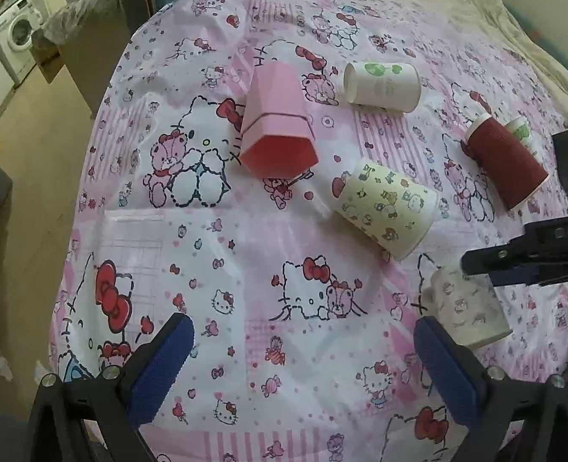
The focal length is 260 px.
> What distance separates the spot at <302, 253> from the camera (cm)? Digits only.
21.6
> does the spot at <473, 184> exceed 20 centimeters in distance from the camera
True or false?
True
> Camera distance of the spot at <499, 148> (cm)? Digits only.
24.7
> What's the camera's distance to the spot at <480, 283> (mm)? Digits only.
163
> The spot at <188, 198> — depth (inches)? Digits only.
8.4
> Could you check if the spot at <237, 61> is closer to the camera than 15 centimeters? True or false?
False
